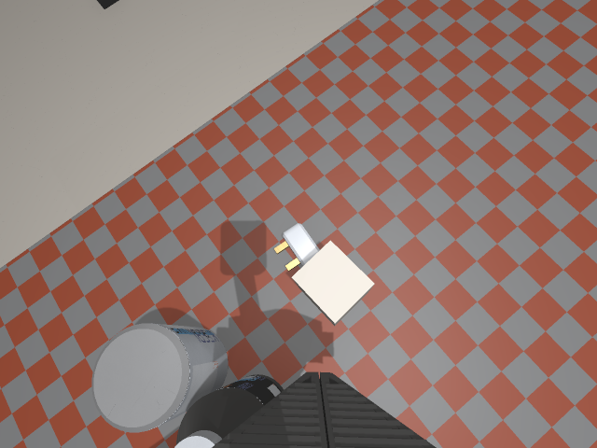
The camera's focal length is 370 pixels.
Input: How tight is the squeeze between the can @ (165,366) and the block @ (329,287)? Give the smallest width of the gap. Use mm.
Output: 94
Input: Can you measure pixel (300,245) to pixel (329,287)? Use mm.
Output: 78
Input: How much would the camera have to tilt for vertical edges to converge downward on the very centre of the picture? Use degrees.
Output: 18
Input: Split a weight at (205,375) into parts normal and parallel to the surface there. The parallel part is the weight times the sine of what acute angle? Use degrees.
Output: 90
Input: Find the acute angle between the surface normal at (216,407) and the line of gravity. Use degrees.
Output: 61
